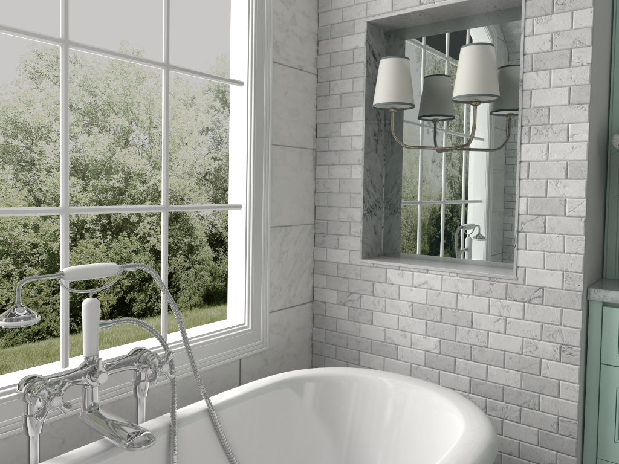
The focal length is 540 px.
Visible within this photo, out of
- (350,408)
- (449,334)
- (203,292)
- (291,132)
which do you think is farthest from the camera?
(203,292)

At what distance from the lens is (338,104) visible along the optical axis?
8.34 ft

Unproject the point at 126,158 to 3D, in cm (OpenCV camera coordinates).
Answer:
(-258, -72, 756)

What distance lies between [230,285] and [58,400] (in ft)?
3.40

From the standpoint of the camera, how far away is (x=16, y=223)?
21.1ft

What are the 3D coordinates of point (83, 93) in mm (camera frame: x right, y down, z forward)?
(-2966, -1523, 7018)

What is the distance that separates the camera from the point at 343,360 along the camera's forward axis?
2557 millimetres

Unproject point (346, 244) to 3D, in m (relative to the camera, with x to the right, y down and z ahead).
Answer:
(0.18, 0.17, 2.53)

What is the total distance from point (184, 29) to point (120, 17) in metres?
1.10

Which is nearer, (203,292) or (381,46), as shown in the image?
(381,46)

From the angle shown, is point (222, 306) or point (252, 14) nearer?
point (252, 14)

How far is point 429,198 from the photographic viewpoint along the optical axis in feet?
8.08

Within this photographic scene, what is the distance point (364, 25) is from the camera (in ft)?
8.02

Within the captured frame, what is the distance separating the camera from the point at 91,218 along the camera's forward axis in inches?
283

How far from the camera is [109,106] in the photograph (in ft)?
24.0

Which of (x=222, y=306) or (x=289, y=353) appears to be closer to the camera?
(x=289, y=353)

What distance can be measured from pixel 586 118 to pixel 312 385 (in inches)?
55.5

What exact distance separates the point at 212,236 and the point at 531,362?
728 cm

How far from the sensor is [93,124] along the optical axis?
716cm

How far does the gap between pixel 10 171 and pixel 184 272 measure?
3.00 meters

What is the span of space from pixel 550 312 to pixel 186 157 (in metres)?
7.11

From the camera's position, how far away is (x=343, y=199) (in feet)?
8.31

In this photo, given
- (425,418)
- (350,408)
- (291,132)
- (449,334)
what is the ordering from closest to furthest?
(425,418) → (350,408) → (449,334) → (291,132)
